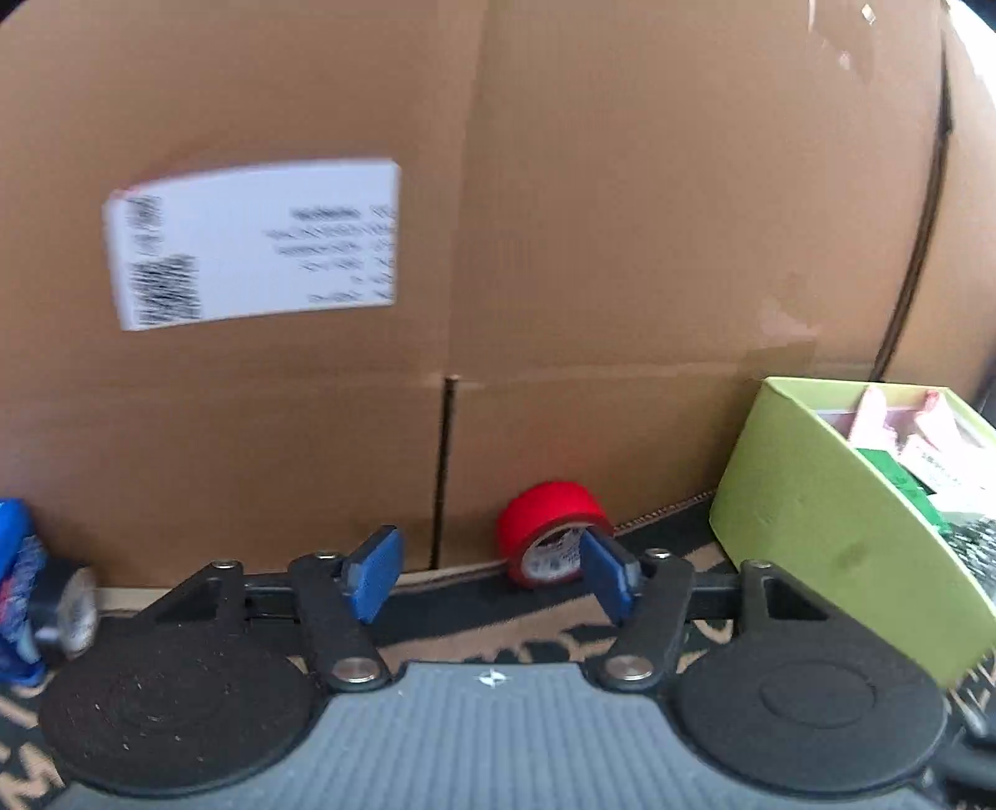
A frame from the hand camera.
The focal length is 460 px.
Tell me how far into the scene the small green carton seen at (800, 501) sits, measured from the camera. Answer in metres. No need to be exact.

Estimated at 0.17 metres.

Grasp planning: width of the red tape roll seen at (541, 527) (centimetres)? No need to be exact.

Roughly 4 centimetres.

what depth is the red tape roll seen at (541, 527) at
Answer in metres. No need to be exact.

Approximately 0.17 metres.

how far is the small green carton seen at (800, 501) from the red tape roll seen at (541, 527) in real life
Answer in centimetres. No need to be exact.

Somewhere around 12 centimetres.

